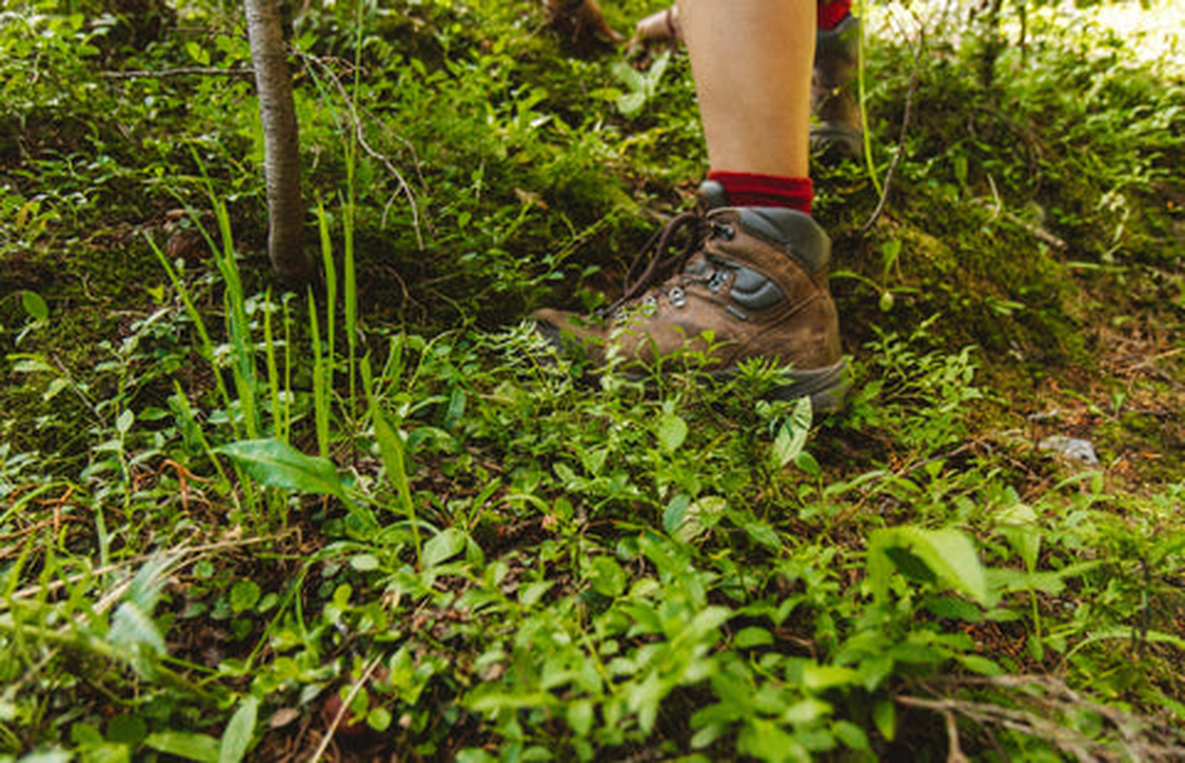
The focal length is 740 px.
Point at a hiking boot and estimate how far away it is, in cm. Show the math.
Pixel: (724, 302)
Edge pixels: (536, 314), (830, 297)
Span in the image = √((830 - 536)² + (314 - 297)²) = 294 px
Real span ≈ 27.0 cm
Distance from the camera = focal length · real span / span in the image = 740 · 27.0 / 294 = 68.0 cm
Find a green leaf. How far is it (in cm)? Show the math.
Pixel: (929, 561)
Edge pixels: (870, 549), (986, 574)
Span in the image = √((986 - 870)² + (574 - 549)²) = 119 px
Real span ≈ 6.0 cm
Distance from the camera = focal length · real span / span in the image = 740 · 6.0 / 119 = 37.3 cm
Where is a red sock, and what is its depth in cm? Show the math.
Pixel: (766, 191)
Edge pixels: (709, 179), (813, 196)
Span in the image = √((813 - 709)² + (196 - 179)²) = 105 px
Real span ≈ 9.6 cm
Distance from the camera = focal length · real span / span in the image = 740 · 9.6 / 105 = 67.7 cm
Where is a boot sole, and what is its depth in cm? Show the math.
Pixel: (798, 383)
Edge pixels: (536, 329), (848, 391)
Span in the image = √((848 - 536)² + (391 - 329)²) = 318 px
Real span ≈ 27.9 cm
Distance from the camera = focal length · real span / span in the image = 740 · 27.9 / 318 = 64.9 cm
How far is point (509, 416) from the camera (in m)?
0.59
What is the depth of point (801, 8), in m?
0.63
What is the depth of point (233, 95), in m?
0.78
